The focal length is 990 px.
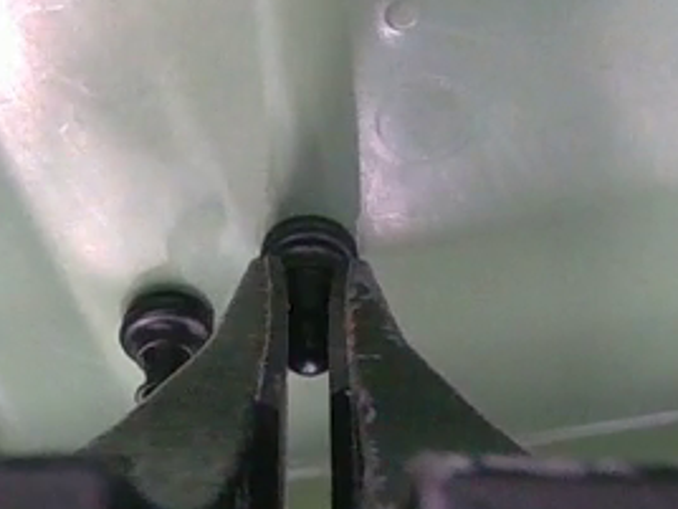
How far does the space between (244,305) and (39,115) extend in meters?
0.042

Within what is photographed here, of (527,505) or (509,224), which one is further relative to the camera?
(509,224)

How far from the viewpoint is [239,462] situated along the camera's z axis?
7.6cm

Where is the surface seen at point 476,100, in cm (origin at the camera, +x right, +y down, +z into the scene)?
(1.9, -2.2, 13.9)

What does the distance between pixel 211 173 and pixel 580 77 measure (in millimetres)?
55

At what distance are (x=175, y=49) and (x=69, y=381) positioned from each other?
0.073 meters

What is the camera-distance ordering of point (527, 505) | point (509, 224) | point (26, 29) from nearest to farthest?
1. point (527, 505)
2. point (26, 29)
3. point (509, 224)

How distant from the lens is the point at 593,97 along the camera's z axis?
140 millimetres

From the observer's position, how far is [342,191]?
5.91 inches

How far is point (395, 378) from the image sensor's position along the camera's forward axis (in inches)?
3.91

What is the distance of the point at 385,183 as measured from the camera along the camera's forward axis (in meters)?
0.150

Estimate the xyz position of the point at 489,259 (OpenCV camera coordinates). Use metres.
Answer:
(0.024, 0.001, 0.161)

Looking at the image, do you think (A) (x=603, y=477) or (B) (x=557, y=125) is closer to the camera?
(A) (x=603, y=477)

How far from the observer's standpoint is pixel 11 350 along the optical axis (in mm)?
172

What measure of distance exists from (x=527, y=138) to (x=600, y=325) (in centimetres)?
4.4

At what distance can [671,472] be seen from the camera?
3.5 centimetres

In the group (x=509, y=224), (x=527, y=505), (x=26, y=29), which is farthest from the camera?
(x=509, y=224)

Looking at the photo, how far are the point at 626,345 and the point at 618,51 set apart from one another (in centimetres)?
6.1

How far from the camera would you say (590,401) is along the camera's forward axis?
0.186 meters

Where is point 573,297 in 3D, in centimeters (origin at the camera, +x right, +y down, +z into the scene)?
(3.9, 0.7, 16.8)

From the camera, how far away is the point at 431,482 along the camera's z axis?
35mm

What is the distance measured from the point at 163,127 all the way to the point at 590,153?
2.47 inches

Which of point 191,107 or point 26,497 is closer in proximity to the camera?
point 26,497
